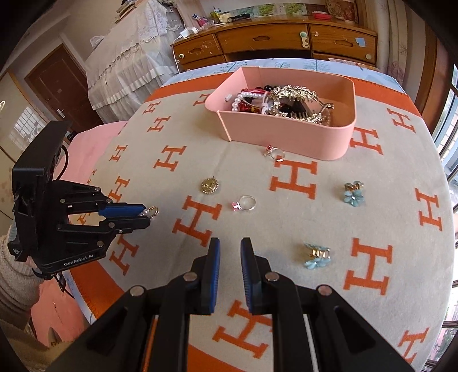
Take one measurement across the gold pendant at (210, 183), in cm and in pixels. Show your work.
Physical size ≈ 2.0 cm
Endpoints: (202, 191), (216, 179)
Apparent size = √((216 - 202)² + (191 - 179)²) = 18 px
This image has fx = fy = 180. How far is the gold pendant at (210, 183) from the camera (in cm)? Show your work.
Depth = focal length × physical size / apparent size = 180 × 2.0 / 18 = 20.0 cm
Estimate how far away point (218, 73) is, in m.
0.353
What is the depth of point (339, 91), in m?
0.178
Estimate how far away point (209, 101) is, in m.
0.198
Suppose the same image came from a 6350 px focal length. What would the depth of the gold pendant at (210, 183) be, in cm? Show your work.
Depth = focal length × physical size / apparent size = 6350 × 2.0 / 18 = 705.6 cm
